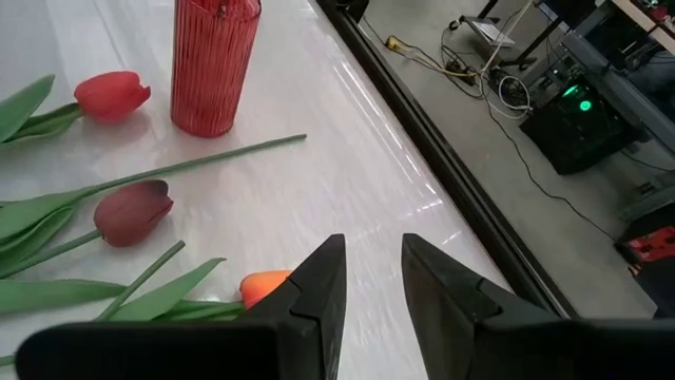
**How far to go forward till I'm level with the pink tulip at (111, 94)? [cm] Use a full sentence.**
For the fingertips to be even with the pink tulip at (111, 94), the arm must advance 15.4 cm.

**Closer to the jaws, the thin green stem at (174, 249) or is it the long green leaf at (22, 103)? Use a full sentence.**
Considering the thin green stem at (174, 249) and the long green leaf at (22, 103), the one nearest the gripper tips turns out to be the thin green stem.

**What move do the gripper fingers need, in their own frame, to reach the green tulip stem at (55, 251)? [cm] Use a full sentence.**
To touch the green tulip stem at (55, 251), the robot must shift its gripper 18.2 cm left, 4.8 cm down and 7.9 cm forward.

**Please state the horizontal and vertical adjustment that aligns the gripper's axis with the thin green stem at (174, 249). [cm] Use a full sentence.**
In the gripper's own frame, pointing the fingers straight at the thin green stem at (174, 249) calls for a shift of 12.2 cm left and 5.8 cm down.

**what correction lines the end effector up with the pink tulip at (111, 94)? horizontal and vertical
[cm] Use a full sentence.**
The alignment correction needed for the pink tulip at (111, 94) in the tool frame is 17.6 cm left and 3.6 cm up.

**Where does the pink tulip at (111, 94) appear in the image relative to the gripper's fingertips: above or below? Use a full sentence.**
In the image, the pink tulip at (111, 94) is above the gripper's fingertips.

